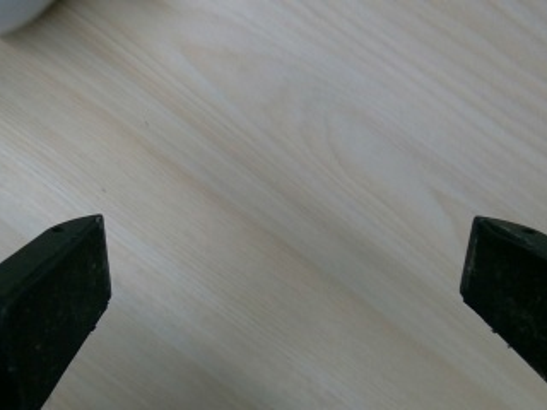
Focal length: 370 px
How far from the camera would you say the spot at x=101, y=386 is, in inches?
About 7.6 inches.
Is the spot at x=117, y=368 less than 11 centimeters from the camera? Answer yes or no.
No.
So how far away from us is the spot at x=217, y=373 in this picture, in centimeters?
About 19.5 centimeters.
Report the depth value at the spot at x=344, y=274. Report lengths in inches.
About 7.8 inches.
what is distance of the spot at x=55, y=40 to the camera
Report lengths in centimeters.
About 19.1 centimeters.
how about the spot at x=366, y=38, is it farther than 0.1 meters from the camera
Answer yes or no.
Yes.
